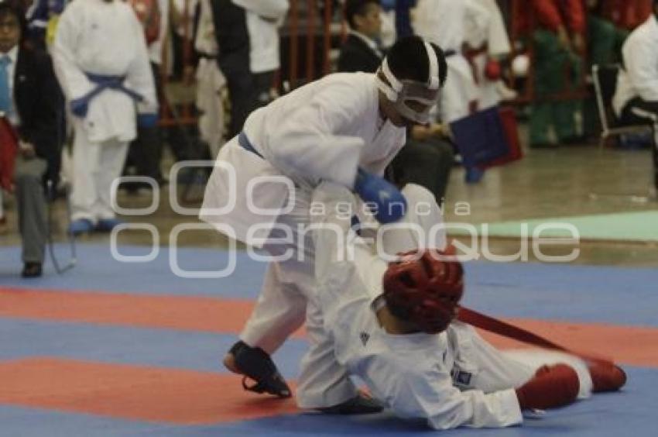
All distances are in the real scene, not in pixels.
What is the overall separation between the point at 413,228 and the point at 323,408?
2.77ft

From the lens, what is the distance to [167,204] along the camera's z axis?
58.0 feet

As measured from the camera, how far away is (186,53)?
19.4m

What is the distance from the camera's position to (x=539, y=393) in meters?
7.70

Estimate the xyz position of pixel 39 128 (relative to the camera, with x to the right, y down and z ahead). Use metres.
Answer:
(-2.09, -0.65, 13.63)

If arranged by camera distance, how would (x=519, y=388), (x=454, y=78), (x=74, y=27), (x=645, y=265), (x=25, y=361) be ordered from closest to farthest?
(x=519, y=388)
(x=25, y=361)
(x=645, y=265)
(x=74, y=27)
(x=454, y=78)

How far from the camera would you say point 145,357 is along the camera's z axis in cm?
956

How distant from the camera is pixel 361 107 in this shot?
307 inches

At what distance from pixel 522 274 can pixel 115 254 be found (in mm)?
3322

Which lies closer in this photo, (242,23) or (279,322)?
(279,322)

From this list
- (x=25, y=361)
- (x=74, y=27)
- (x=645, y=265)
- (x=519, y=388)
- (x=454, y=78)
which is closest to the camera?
(x=519, y=388)

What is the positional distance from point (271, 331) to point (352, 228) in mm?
687

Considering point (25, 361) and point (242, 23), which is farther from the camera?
point (242, 23)

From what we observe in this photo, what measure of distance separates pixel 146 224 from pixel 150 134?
2.05 metres

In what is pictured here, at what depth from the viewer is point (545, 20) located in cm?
2184

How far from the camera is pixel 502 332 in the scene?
792cm

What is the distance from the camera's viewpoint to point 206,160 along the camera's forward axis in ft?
61.1

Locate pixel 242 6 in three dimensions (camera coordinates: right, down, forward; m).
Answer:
(-0.76, -1.87, 16.66)

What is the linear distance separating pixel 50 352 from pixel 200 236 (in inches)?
214

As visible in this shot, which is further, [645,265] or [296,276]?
[645,265]

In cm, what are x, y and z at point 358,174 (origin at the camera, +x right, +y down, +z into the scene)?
(12, -18, 765)

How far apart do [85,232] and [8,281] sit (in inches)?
111

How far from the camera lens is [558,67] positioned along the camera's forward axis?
2233cm
